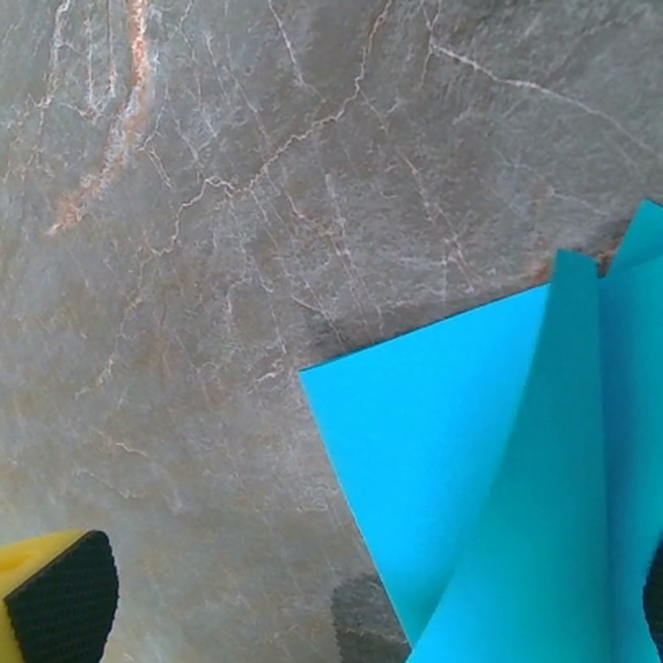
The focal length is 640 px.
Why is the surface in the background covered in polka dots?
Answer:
It isn't; it has irregular pale and rusty veins rather than polka dots.
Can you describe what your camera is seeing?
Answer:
A folded or creased bright blue and teal sheet, probably paper, lies on a grey stone-like surface with pale and rusty veins, with parts of my gripper at the lower edges.
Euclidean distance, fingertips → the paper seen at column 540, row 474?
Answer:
About 27 mm straight-line.
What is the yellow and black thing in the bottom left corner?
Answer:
One of my gripper's fingers
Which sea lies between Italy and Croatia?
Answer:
The Adriatic Sea
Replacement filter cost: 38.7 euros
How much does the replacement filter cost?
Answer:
The replacement filter costs 38.7 euros.
